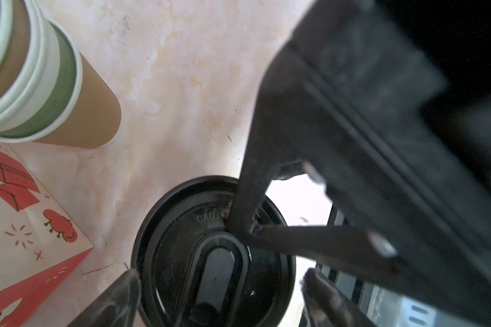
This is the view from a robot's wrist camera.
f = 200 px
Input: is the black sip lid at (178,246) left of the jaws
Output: yes
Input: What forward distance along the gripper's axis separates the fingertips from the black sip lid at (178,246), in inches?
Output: 0.8
